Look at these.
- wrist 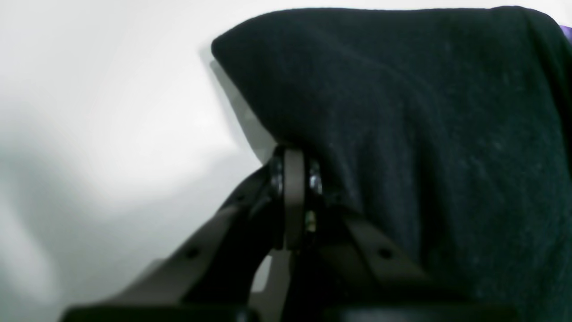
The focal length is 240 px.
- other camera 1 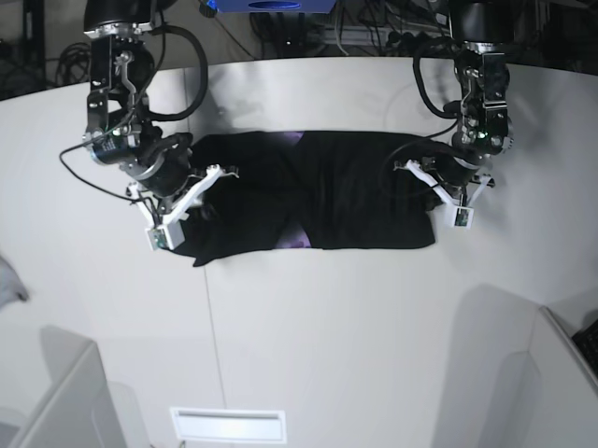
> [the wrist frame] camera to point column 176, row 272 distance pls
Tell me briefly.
From the lens, point column 176, row 272 is about 56 millimetres away.
